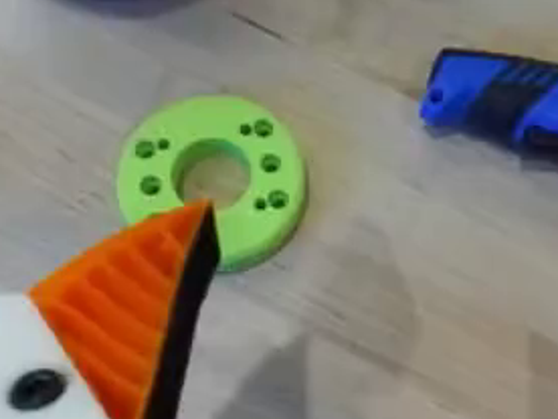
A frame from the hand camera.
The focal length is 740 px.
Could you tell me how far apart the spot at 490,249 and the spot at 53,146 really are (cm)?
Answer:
roughly 22.7 cm
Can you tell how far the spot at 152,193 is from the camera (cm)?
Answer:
roughly 37.3 cm
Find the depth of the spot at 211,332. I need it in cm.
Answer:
roughly 35.9 cm
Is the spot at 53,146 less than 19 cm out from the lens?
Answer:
no
